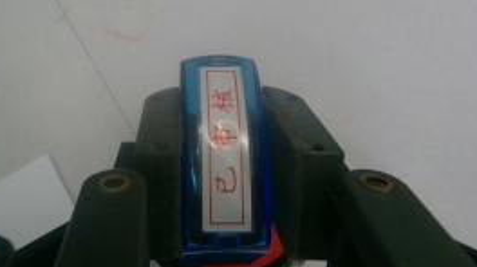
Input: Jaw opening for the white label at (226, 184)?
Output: 0.010 m
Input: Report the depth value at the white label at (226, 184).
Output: 0.086 m
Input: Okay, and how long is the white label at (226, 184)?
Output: 0.038 m
